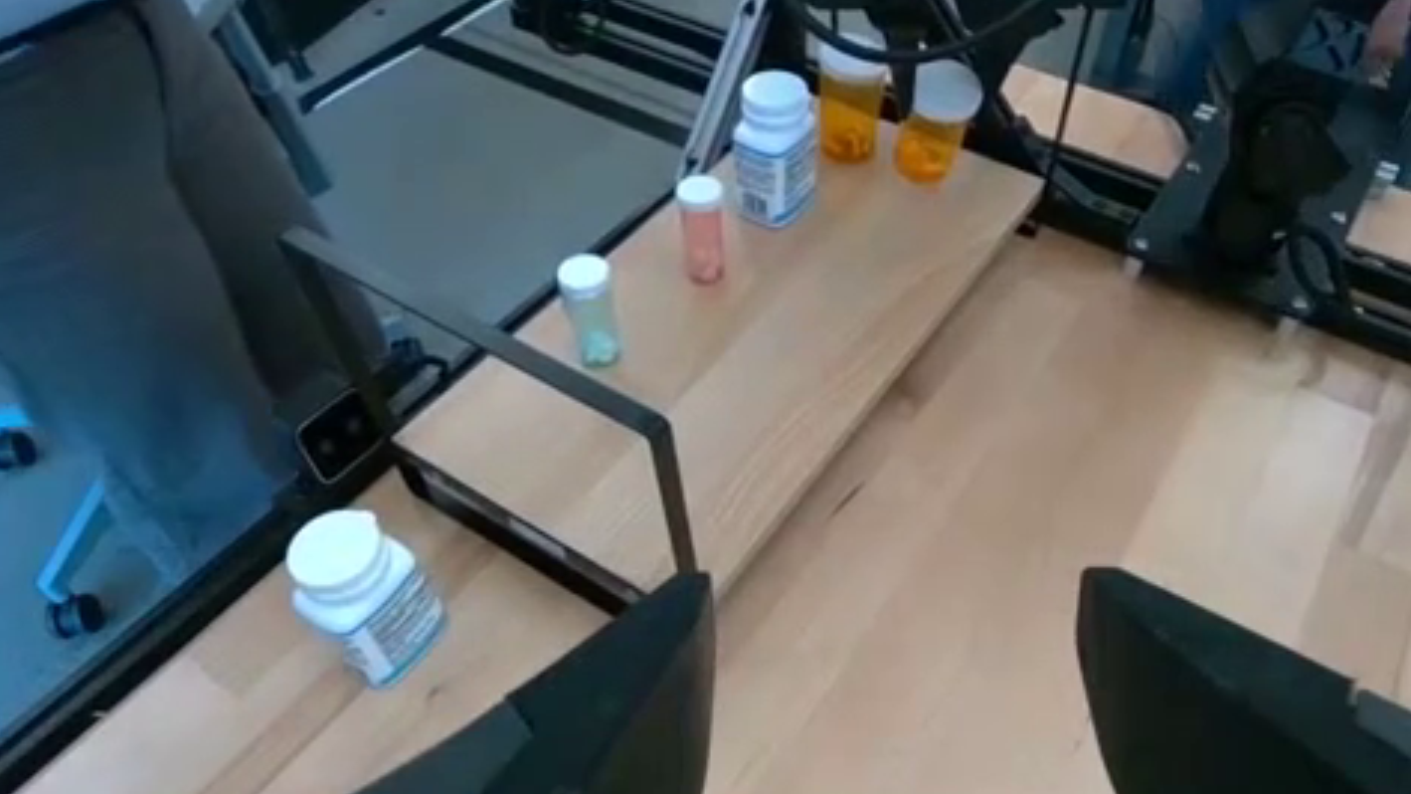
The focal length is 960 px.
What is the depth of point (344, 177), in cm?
215.7
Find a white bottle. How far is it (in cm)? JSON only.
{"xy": [365, 598], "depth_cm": 42.2}
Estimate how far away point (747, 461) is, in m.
0.500
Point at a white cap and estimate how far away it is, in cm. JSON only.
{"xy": [950, 94], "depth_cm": 57.3}
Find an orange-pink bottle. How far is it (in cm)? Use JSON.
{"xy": [696, 192], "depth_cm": 54.9}
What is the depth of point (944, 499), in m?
0.540
